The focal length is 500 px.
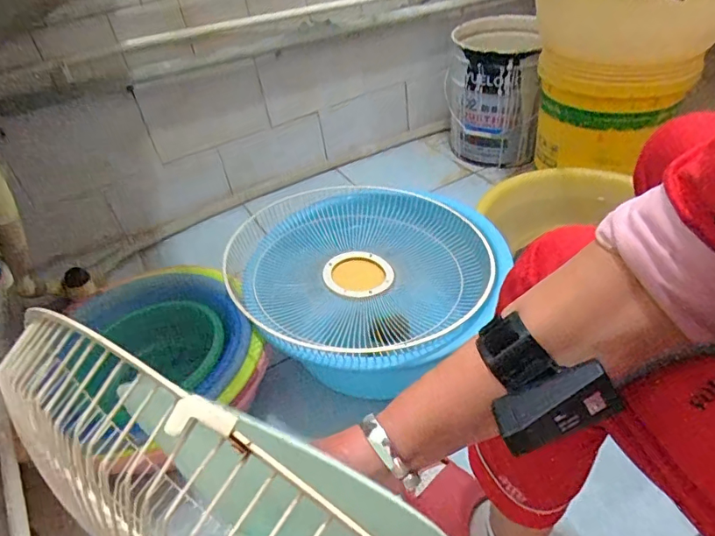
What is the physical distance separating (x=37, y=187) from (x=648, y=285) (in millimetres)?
1153

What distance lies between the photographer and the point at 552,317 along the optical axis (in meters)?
0.32

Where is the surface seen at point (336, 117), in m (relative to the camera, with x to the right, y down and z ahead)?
(-0.057, -0.418, 1.386)

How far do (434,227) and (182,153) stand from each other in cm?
64.7

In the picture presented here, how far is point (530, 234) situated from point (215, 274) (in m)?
0.65

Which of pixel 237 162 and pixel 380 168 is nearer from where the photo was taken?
pixel 237 162

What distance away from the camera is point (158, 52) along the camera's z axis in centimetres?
100.8

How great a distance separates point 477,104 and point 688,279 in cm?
108.4

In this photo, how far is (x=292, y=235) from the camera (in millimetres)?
929

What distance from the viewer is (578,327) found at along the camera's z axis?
1.036 feet

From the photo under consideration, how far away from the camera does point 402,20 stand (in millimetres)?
1318

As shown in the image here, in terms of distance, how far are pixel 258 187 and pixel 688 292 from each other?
1.18 metres

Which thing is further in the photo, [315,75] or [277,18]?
[315,75]

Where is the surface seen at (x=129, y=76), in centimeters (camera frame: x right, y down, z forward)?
(-46.3, -38.8, 101.0)

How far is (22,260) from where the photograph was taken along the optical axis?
0.89 metres

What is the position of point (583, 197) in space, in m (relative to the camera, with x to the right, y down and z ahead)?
(0.473, -0.148, 1.044)

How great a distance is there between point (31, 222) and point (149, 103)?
0.36 m

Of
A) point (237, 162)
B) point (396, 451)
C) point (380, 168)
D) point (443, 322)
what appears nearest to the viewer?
point (396, 451)

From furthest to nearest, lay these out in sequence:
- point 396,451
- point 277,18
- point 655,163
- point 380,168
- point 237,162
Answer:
point 380,168, point 237,162, point 277,18, point 655,163, point 396,451

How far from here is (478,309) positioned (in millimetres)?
721

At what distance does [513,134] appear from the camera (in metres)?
1.29

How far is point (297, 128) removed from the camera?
1.33 m

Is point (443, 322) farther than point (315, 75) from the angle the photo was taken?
No
